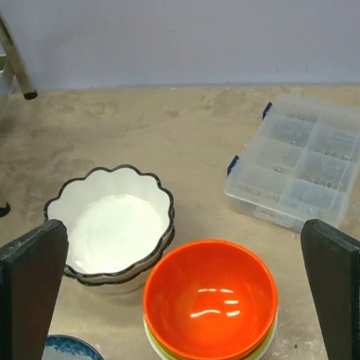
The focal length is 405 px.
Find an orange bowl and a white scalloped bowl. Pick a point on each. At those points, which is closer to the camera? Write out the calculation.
Orange bowl: at (210, 300), depth ≈ 36.9 cm
White scalloped bowl: at (112, 225), depth ≈ 45.9 cm
Compare the depths: 36.9 < 45.9
Answer: orange bowl
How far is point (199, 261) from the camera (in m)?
0.372
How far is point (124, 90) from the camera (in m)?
0.687
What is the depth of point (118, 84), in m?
0.729
